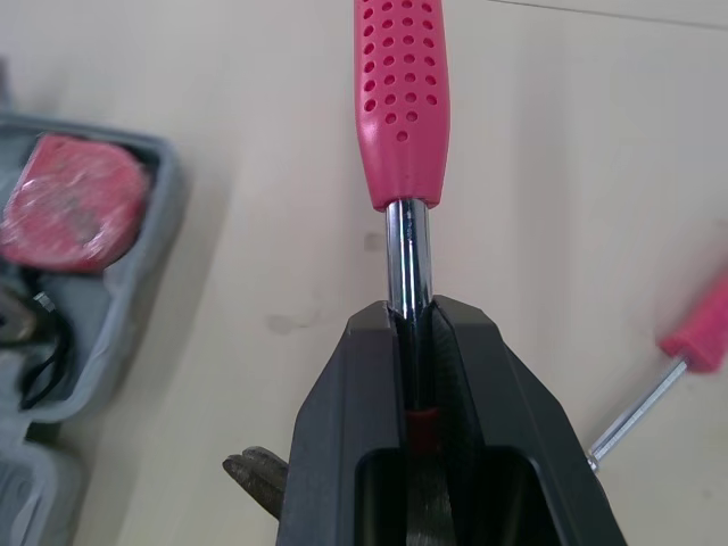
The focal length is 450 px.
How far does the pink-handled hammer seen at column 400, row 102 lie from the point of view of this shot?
roughly 9.7 centimetres

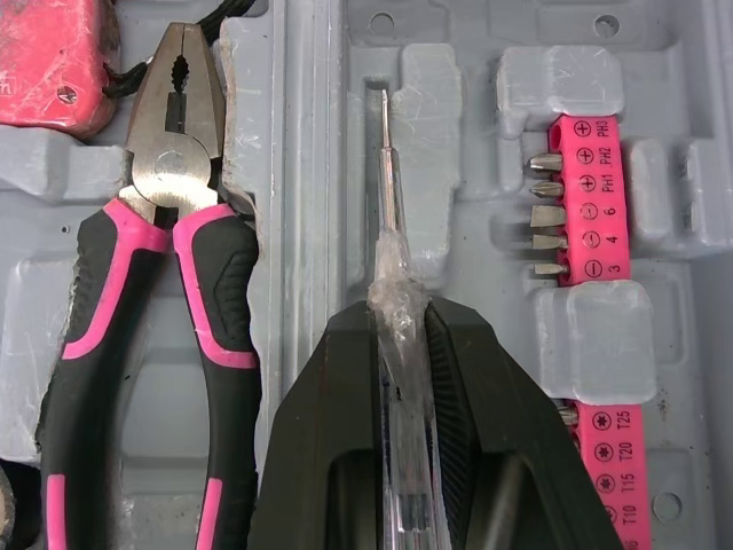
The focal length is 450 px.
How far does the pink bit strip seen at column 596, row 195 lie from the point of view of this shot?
roughly 12.0 centimetres

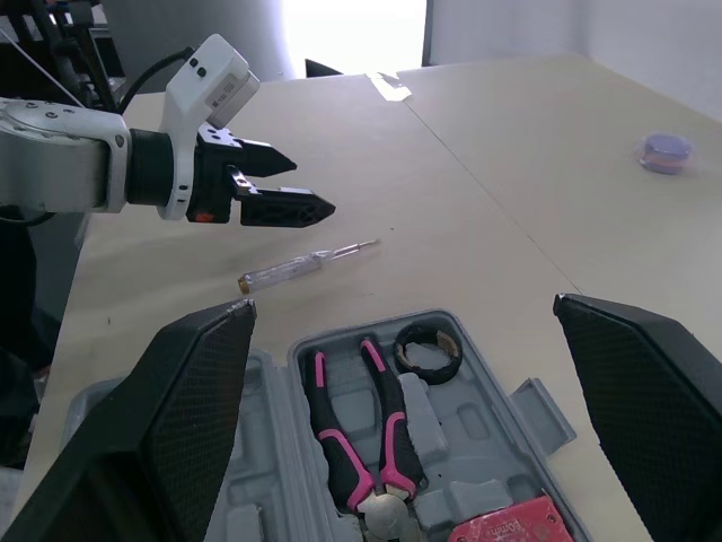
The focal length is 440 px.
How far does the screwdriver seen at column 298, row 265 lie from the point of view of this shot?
roughly 36.8 centimetres

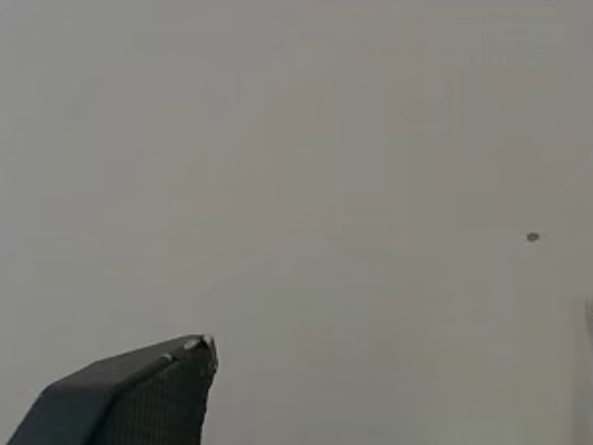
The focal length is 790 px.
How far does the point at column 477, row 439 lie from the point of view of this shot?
roughly 14.6 centimetres

